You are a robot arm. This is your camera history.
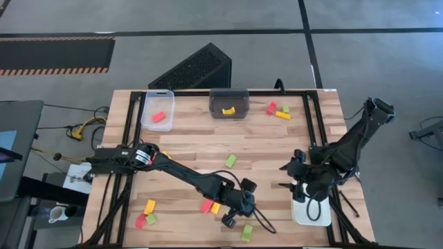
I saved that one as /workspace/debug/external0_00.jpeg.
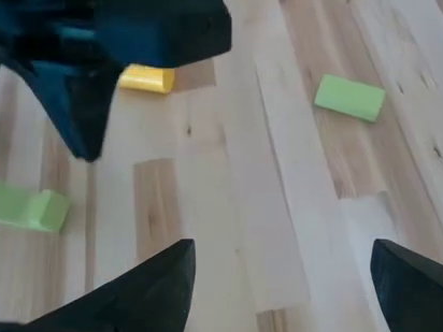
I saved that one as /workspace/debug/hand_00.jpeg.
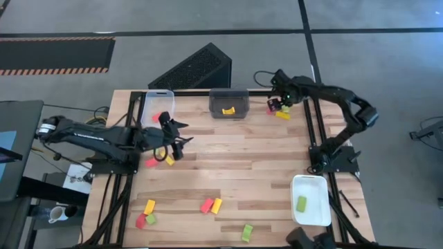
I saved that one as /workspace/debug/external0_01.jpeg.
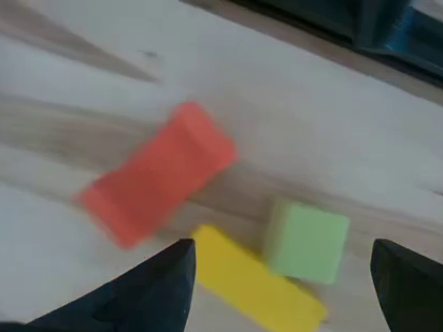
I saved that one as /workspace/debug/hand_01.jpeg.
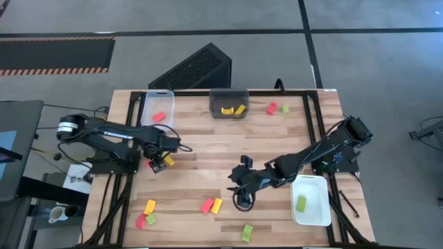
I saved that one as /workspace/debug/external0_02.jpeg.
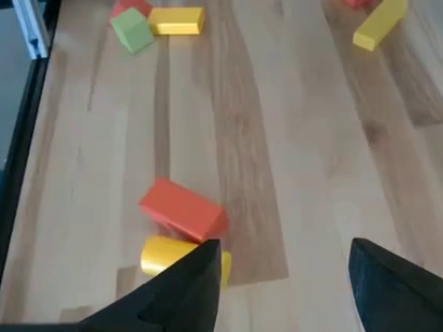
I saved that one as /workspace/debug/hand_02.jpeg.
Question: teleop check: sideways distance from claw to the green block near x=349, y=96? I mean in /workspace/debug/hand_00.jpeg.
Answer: Maybe 79 mm right.

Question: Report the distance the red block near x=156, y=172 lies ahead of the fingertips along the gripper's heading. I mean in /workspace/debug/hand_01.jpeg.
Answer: 40 mm from the fingertips.

